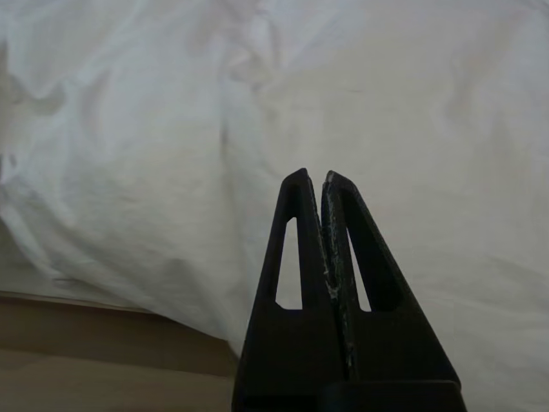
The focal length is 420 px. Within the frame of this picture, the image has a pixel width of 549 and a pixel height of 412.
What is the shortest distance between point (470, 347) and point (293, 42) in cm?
30.0

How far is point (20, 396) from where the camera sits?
0.807 metres

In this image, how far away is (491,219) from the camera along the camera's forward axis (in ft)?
0.965

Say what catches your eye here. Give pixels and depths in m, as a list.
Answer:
- duvet [424, 130]: 0.316 m

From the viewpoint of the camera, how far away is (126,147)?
375 mm

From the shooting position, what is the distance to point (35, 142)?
1.332 feet

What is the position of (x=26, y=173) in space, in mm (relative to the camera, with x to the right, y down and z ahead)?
(-232, -30, 396)

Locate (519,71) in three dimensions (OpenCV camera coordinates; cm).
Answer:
(20.7, -11.4, 34.2)

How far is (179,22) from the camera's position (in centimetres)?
43.9

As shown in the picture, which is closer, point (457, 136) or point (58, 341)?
point (457, 136)

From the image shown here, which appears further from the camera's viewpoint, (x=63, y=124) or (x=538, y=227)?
(x=63, y=124)

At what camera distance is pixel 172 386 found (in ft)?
2.609

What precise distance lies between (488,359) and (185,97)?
324 mm

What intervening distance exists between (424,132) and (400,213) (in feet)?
0.228

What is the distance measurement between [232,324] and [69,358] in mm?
607

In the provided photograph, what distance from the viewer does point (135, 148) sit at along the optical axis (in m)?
0.374

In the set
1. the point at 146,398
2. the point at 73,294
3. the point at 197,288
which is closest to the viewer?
the point at 197,288

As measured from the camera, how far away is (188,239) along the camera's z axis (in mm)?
372
